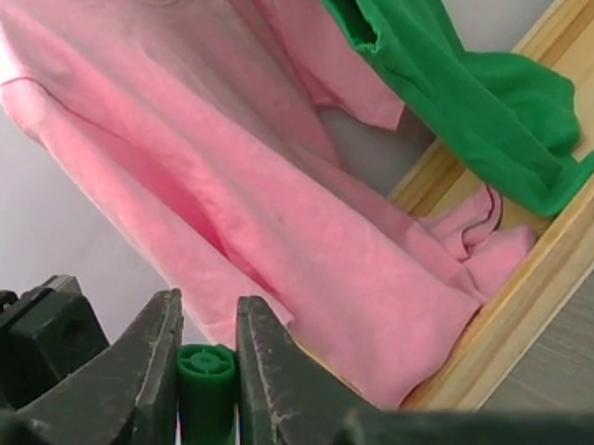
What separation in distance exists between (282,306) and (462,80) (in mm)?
220

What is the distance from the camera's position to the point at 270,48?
0.603m

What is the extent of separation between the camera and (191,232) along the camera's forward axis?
367 millimetres

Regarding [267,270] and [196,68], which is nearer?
[267,270]

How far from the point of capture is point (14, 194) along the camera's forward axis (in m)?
0.571

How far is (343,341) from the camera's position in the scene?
461 mm

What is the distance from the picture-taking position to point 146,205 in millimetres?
349

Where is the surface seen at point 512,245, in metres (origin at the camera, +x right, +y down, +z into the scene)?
(0.189, 0.021, 0.602)

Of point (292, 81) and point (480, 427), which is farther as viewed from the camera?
point (292, 81)

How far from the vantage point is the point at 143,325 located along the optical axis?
0.382 ft

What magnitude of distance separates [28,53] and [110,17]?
0.084 meters

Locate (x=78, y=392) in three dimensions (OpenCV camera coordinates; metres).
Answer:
(-0.029, 0.023, 0.084)

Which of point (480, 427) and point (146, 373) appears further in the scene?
point (146, 373)

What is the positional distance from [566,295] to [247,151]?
29.7 cm

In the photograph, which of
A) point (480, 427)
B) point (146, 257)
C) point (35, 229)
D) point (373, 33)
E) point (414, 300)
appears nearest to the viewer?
point (480, 427)

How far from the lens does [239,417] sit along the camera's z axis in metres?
0.121

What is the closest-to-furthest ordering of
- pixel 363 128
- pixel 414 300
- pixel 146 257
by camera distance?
pixel 146 257 < pixel 414 300 < pixel 363 128

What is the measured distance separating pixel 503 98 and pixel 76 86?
1.588 feet

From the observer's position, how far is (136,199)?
34.6 cm

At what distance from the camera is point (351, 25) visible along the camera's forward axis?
0.433m

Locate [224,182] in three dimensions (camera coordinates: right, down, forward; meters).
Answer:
(-0.046, -0.025, 0.405)

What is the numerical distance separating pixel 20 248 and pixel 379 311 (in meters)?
0.335

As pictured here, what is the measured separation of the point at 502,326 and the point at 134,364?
47.6cm
